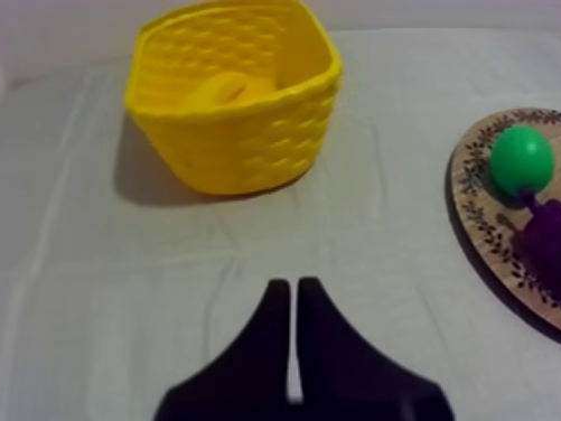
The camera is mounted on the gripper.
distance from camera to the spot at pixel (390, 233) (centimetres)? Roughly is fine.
37cm

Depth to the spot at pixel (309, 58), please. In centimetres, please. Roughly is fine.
43cm

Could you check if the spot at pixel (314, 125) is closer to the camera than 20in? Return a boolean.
true

